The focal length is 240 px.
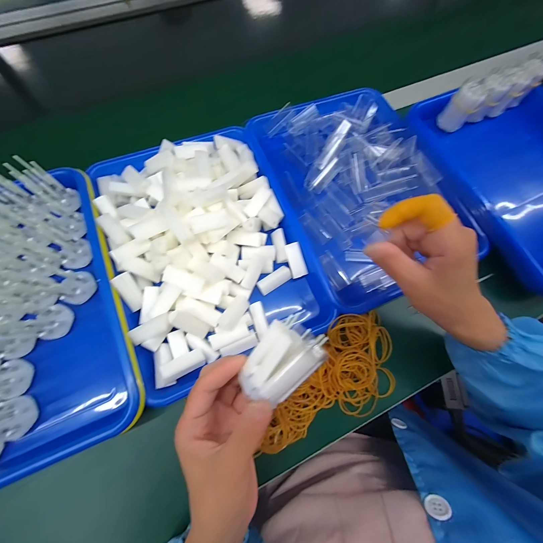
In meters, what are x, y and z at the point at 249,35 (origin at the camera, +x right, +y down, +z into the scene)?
(-0.135, -1.451, 1.496)

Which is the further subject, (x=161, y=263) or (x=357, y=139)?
(x=357, y=139)

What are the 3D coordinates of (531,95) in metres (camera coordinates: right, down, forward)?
(0.448, -0.303, 0.418)

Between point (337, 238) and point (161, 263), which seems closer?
point (161, 263)

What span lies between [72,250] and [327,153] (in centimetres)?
36.2

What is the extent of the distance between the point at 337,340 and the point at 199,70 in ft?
6.411

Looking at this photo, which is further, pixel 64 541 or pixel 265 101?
pixel 265 101

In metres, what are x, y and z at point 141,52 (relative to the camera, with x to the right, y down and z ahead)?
(-0.799, -1.346, 1.491)

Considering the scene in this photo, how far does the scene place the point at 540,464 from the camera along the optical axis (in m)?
0.232

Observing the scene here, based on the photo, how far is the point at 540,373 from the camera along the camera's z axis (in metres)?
0.208

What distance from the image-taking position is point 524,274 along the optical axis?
321mm

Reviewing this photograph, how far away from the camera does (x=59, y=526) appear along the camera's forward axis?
0.655 meters

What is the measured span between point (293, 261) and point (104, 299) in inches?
8.79

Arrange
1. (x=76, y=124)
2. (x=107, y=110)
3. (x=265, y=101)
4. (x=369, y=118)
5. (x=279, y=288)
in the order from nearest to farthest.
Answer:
(x=279, y=288) < (x=369, y=118) < (x=76, y=124) < (x=107, y=110) < (x=265, y=101)

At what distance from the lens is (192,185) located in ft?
1.038

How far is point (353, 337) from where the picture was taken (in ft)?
0.974

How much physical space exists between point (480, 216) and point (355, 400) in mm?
302

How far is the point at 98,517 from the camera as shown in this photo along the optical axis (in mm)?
733

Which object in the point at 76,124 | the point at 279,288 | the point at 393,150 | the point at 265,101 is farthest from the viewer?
the point at 265,101

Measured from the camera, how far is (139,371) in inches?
10.13

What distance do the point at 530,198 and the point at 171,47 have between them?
1949mm

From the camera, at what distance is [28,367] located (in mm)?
267

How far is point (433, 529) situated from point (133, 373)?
0.990 ft
